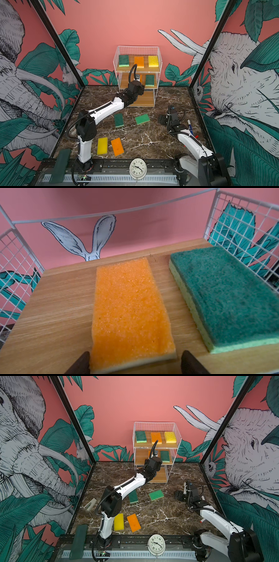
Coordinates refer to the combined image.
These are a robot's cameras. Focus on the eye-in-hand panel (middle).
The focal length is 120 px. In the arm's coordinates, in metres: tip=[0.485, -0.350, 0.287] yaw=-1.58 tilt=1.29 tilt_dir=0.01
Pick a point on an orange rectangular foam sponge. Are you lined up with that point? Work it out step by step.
Orange rectangular foam sponge: at (130, 309)
Where the gripper would land if lowered straight down: (134, 358)
Gap right in the image ≈ -0.002 m
Gap up in the image ≈ 0.037 m
Image right, in the arm's axes = (cos(yaw), sin(yaw)) = (cos(-1.58), sin(-1.58)) = (-0.009, -1.000)
Image up, in the arm's axes = (-sin(yaw), cos(yaw)) = (1.000, -0.009)
Move = gap right × image right + gap up × image up = -0.002 × (-0.009, -1.000) + 0.037 × (1.000, -0.009) = (0.037, 0.002) m
Target = tip + move = (0.485, -0.350) + (0.037, 0.002) = (0.522, -0.348) m
Distance to move = √(0.037² + 0.002²) = 0.037 m
Lined up (within 0.02 m)? 0.037 ≥ 0.02, so no
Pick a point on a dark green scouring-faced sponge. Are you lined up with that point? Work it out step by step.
Dark green scouring-faced sponge: at (233, 298)
Where the gripper would land if lowered straight down: (134, 358)
Gap right in the image ≈ 0.091 m
Gap up in the image ≈ 0.038 m
Image right, in the arm's axes = (cos(yaw), sin(yaw)) = (cos(-1.58), sin(-1.58)) = (-0.009, -1.000)
Image up, in the arm's axes = (-sin(yaw), cos(yaw)) = (1.000, -0.009)
Move = gap right × image right + gap up × image up = 0.091 × (-0.009, -1.000) + 0.038 × (1.000, -0.009) = (0.037, -0.091) m
Target = tip + move = (0.485, -0.350) + (0.037, -0.091) = (0.522, -0.441) m
Distance to move = √(0.037² + (-0.091)²) = 0.098 m
Lined up (within 0.02 m)? 0.098 ≥ 0.02, so no
